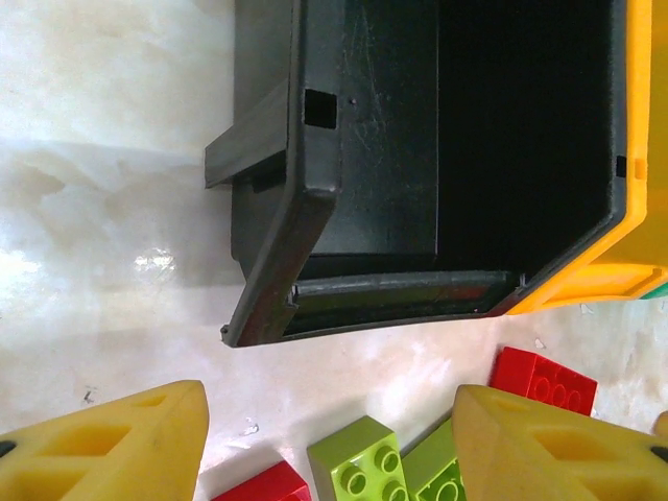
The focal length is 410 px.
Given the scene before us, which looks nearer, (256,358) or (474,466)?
(474,466)

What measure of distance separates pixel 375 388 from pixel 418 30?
0.543ft

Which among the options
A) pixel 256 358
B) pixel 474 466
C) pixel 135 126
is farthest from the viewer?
pixel 256 358

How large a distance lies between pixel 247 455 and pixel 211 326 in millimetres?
52

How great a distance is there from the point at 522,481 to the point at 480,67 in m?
0.16

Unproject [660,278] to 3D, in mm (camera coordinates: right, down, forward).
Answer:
(176, 13, 214)

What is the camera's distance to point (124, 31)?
131 millimetres

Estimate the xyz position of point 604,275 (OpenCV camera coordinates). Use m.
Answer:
(0.134, 0.010, 0.195)

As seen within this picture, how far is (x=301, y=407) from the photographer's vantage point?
0.17 metres

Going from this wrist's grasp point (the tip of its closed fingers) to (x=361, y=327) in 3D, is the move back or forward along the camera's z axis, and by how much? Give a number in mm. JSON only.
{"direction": "forward", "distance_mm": 46}

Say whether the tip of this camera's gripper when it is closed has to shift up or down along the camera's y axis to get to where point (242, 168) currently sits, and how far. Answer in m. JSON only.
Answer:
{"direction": "up", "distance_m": 0.056}

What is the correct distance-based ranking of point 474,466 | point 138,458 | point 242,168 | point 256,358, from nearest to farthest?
1. point 138,458
2. point 474,466
3. point 242,168
4. point 256,358

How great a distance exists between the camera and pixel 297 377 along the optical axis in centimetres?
16.4

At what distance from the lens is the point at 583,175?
0.14 m

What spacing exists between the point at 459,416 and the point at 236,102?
12.1 cm

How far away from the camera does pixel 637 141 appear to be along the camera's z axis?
0.14m

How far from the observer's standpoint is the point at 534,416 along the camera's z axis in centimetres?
7.4

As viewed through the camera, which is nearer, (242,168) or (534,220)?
(242,168)

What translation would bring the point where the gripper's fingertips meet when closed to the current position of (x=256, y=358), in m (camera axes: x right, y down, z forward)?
(-0.028, 0.005, 0.061)

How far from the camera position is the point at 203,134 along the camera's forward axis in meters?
0.14

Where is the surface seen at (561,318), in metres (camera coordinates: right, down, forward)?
(0.146, 0.041, 0.254)

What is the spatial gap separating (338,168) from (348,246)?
93 millimetres

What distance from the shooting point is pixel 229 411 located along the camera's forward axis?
0.15 m

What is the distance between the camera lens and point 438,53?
0.637ft

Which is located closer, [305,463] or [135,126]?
[135,126]

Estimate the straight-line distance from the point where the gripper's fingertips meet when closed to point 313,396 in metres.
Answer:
0.08

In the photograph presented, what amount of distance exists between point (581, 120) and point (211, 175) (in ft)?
0.41
